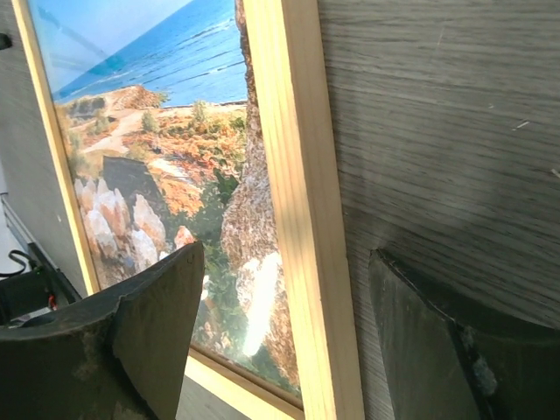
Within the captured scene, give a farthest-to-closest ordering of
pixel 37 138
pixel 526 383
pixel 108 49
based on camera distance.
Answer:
pixel 37 138
pixel 108 49
pixel 526 383

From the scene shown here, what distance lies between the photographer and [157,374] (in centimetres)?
10.2

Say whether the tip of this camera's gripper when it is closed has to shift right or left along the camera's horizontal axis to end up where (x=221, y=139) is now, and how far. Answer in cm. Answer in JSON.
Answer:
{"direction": "left", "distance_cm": 3.2}

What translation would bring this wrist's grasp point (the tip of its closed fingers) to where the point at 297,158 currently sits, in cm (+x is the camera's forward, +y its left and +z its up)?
(-0.3, -0.6, 3.7)

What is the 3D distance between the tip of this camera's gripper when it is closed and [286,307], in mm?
54

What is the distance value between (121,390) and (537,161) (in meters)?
0.122

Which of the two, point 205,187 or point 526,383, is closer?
point 526,383

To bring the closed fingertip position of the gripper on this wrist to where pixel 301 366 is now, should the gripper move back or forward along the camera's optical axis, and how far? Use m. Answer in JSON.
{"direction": "forward", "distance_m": 0.026}

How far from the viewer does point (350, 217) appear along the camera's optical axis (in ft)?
0.516

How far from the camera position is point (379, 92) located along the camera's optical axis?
13.5 cm

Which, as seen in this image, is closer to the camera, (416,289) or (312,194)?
(416,289)

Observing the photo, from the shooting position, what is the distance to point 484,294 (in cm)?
12.4

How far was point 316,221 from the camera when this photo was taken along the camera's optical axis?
5.93 inches

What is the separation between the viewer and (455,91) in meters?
0.116

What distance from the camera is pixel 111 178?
31.7cm

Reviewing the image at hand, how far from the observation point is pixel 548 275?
0.109 meters

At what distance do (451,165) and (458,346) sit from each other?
0.230 feet

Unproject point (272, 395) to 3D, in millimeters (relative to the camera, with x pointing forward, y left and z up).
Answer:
(215, 4, -106)

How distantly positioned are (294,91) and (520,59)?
0.073m

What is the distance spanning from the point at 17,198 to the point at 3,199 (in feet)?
0.479

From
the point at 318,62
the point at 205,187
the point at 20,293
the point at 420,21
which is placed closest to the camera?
the point at 420,21

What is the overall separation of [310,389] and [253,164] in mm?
110

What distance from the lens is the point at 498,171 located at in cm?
11.3

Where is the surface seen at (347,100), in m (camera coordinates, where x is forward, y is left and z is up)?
(0.145, -0.026, 0.042)

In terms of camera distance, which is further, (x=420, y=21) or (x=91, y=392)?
(x=420, y=21)

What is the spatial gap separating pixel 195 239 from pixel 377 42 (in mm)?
160

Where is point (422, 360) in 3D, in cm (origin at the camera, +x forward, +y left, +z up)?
(8.9, -3.4, -3.6)
